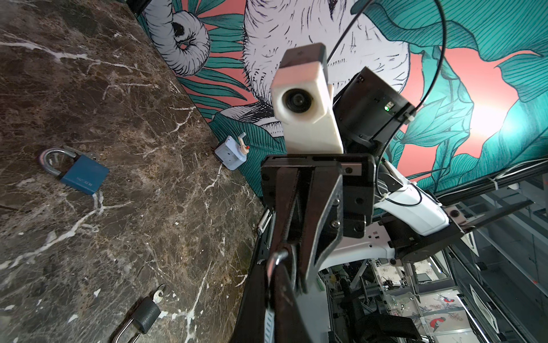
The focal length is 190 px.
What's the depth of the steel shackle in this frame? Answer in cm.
I'd estimate 24.5 centimetres.
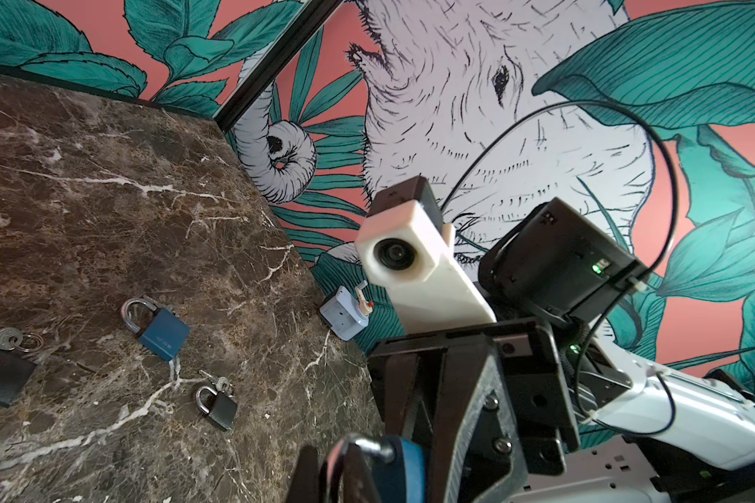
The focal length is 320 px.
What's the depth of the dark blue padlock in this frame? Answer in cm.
I'd estimate 34.5 centimetres.
